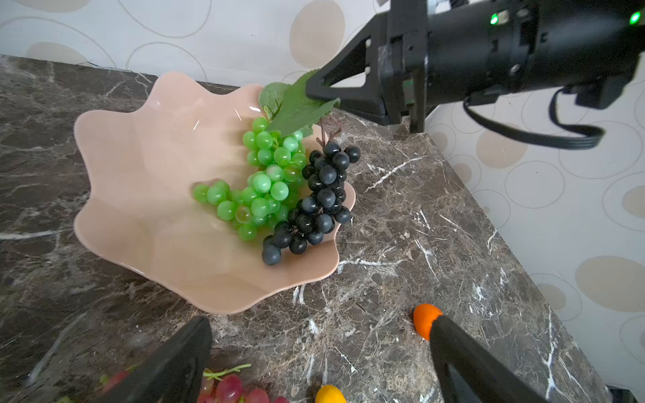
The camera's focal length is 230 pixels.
Suppose a hand presses on the camera-view right side of the green leaf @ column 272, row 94 and shoves it sideways; will the green leaf go away from the gripper or toward the gripper? Answer: away from the gripper
In a right-to-left scan of the image, is the fruit bowl @ column 164, row 147 met after or before the midpoint? Answer: after
